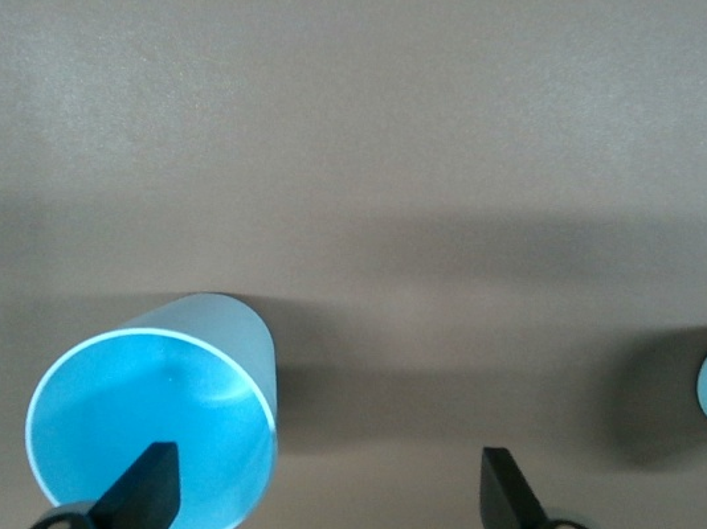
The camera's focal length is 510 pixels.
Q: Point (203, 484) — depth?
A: roughly 18.8 cm
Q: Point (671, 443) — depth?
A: roughly 25.5 cm
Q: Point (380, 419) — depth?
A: roughly 24.7 cm
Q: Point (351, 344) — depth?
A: roughly 23.9 cm
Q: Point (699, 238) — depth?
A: roughly 23.4 cm
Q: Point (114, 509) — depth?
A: roughly 11.6 cm
